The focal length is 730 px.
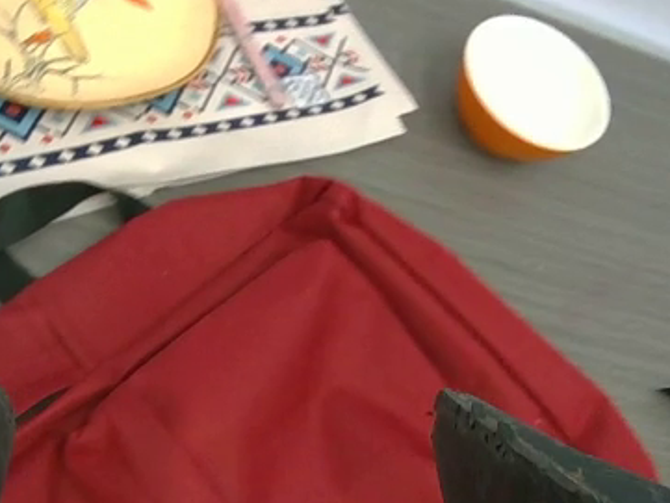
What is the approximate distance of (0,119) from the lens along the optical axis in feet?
1.396

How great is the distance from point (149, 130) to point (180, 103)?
0.114 ft

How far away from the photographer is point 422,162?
54.5cm

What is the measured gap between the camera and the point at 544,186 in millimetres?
583

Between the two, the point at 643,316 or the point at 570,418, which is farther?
the point at 643,316

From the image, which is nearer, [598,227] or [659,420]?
[659,420]

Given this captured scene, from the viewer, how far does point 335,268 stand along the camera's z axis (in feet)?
1.336

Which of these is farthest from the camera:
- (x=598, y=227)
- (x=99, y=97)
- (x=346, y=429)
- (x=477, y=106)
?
(x=598, y=227)

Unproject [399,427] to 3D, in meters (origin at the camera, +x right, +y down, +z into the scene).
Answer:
(0.035, 0.096, 0.399)

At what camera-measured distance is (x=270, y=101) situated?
516 mm

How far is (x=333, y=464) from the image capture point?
0.384 m

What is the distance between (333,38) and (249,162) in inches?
5.55

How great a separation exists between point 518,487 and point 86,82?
41.0cm

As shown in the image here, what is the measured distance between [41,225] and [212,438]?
0.149 m

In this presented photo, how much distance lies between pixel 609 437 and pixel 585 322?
0.138 metres

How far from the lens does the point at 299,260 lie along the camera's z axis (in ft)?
1.323

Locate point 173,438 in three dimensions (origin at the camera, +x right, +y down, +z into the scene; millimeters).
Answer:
(-79, 91, 343)

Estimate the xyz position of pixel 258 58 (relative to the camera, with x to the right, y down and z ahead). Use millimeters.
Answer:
(-55, -136, 526)

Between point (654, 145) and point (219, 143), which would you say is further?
point (654, 145)

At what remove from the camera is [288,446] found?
376mm

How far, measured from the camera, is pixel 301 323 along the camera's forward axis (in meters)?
0.393

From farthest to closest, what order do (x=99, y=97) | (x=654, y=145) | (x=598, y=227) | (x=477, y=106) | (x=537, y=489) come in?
(x=654, y=145)
(x=598, y=227)
(x=477, y=106)
(x=99, y=97)
(x=537, y=489)

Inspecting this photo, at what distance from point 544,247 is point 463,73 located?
13.9cm
